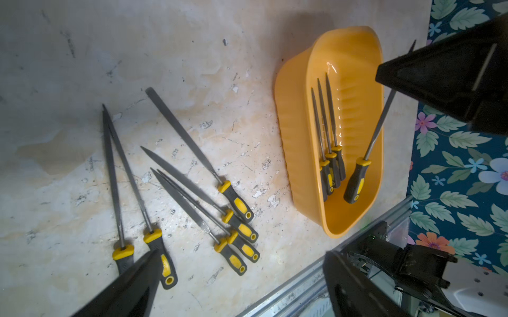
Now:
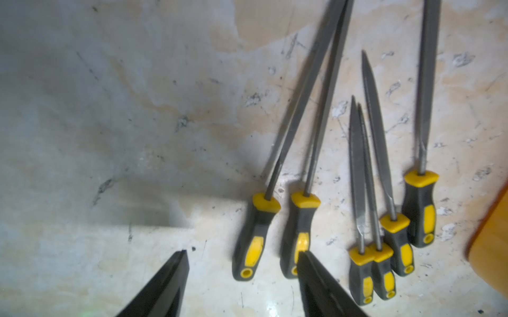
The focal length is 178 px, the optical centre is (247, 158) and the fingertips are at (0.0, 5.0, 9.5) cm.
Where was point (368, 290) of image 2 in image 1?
[238, 263]
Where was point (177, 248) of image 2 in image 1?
out of view
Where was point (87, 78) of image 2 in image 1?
out of view
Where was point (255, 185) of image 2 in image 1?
[113, 244]
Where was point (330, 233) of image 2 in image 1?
[192, 243]
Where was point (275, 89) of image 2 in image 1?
[93, 188]
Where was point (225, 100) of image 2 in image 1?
[59, 209]
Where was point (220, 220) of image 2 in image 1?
[98, 279]
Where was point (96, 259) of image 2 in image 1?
out of view
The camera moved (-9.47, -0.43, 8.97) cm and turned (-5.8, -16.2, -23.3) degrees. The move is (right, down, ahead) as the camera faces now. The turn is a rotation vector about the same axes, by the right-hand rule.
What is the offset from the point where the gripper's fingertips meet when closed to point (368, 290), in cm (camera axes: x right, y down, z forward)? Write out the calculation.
Same point in image 1: (238, 263)
Lens distortion: small
Corrected for the turn = (238, 263) rotated by (5.8, 16.2, 23.3) degrees = (251, 238)
Parallax in x = 251 − 368 = -117 px
Pixels from centre = 251 − 247 = 4 px
Depth = (focal length × move right − pixels from centre × move ahead) / parallax = (178 × (-9.47) − 4 × 8.97) / (-117) = (-1685.66 − 35.88) / (-117) = -1721.54 / (-117) = 14.7 cm
Right of the camera ≈ 10.1 cm
Down from the camera ≈ 10.2 cm
Offset = (right, down, depth) − fingertips = (10.1, 10.2, 14.7) − (0.0, 5.0, 9.5) = (10.1, 5.2, 5.2) cm
Between the fingers? no
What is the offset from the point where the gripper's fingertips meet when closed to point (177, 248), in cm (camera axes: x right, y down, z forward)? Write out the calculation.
Same point in image 1: out of view, so can't triangulate
Estimated depth ≈ 11.7 cm
Right of the camera ≈ -4.6 cm
Down from the camera ≈ 5.5 cm
Offset = (right, down, depth) − fingertips = (-4.6, 5.5, 11.7) − (0.0, 5.0, 9.5) = (-4.6, 0.5, 2.2) cm
Between the fingers? no
